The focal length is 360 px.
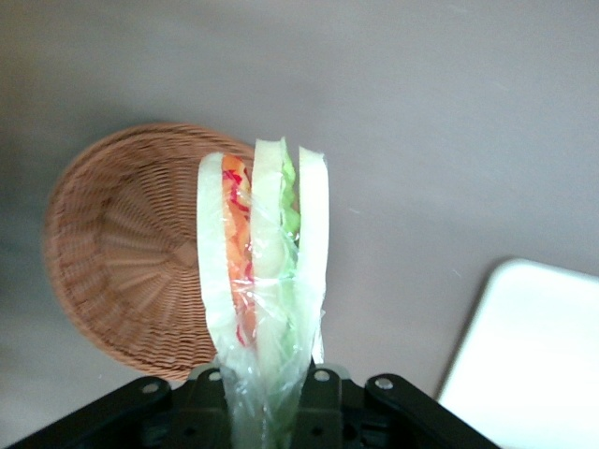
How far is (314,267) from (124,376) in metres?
0.468

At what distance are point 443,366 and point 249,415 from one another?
0.432 metres

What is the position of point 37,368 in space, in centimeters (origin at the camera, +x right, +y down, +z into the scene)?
(-35.4, 18.6, 48.4)

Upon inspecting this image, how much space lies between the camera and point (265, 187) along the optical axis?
0.143 m

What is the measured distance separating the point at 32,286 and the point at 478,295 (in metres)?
0.555

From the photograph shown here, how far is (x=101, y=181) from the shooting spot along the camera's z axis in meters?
0.391

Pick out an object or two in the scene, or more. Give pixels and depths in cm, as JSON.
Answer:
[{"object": "sandwich", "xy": [264, 271], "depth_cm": 13.1}, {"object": "basket", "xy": [125, 249], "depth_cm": 42.7}, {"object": "cream tray", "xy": [533, 360], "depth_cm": 46.7}]

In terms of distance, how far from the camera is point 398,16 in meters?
0.363

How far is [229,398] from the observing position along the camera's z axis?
113mm

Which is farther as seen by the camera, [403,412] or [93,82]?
[93,82]

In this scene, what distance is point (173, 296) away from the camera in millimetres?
441

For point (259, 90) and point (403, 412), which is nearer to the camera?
point (403, 412)

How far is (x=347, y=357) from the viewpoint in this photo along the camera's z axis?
0.473 meters

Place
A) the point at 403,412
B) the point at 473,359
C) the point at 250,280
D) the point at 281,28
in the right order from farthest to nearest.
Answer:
the point at 473,359 > the point at 281,28 > the point at 250,280 > the point at 403,412

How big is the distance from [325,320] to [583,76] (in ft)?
1.275

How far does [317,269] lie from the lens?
13.3 cm

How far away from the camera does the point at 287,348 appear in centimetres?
12.1

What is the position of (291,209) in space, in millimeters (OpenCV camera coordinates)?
(-4, -8, 145)
